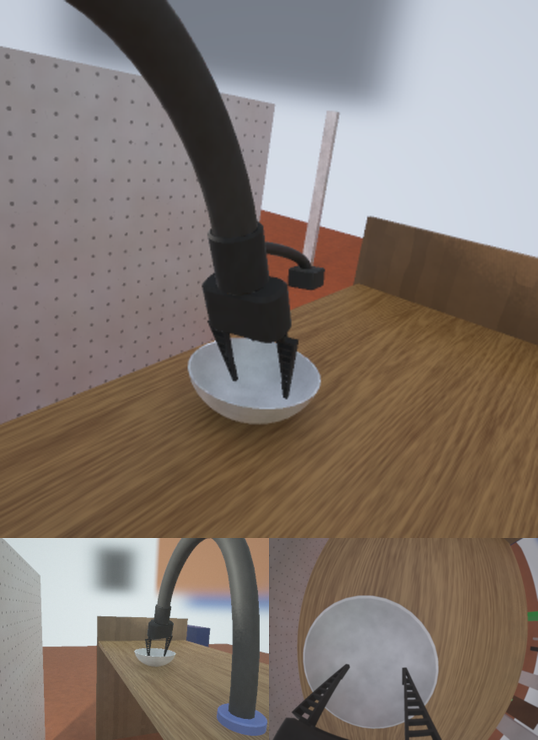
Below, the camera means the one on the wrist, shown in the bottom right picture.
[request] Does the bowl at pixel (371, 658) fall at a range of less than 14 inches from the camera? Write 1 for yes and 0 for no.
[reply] 1
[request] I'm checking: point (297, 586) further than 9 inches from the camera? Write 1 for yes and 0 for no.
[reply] 1
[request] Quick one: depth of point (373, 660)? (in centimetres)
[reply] 15.3 centimetres
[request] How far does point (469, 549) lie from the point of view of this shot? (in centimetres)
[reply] 16.8 centimetres
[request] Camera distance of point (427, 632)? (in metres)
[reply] 0.112 metres
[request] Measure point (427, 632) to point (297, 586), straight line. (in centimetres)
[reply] 66.7 centimetres
